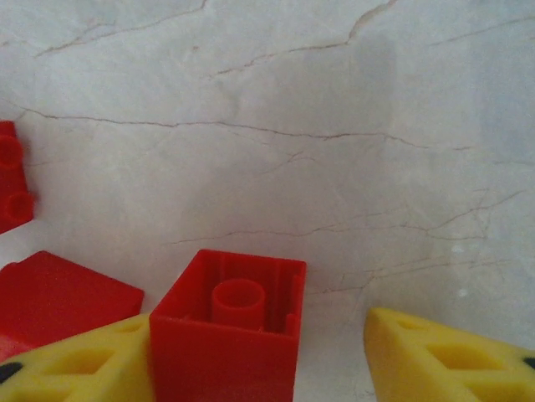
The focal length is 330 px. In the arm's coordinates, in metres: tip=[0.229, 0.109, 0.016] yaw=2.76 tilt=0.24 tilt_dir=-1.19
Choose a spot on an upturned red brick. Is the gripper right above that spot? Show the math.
Upturned red brick: pixel (226, 331)
Spot straight below the gripper: (268, 326)
Gap right in the image ≈ -0.006 m
Gap up in the image ≈ 0.015 m
Image right, in the arm's axes = (cos(yaw), sin(yaw)) = (cos(2.76), sin(2.76)) = (-0.928, 0.372)
Image up, in the arm's axes = (-sin(yaw), cos(yaw)) = (-0.372, -0.928)
Move = gap right × image right + gap up × image up = -0.006 × (-0.928, 0.372) + 0.015 × (-0.372, -0.928) = (0.000, -0.016) m
Goal = tip + move = (0.229, 0.109) + (0.000, -0.016) = (0.229, 0.093) m
Length of the move = √(0.000² + (-0.016)²) = 0.016 m
Lined up (within 0.02 m)? 0.016 < 0.02, so yes
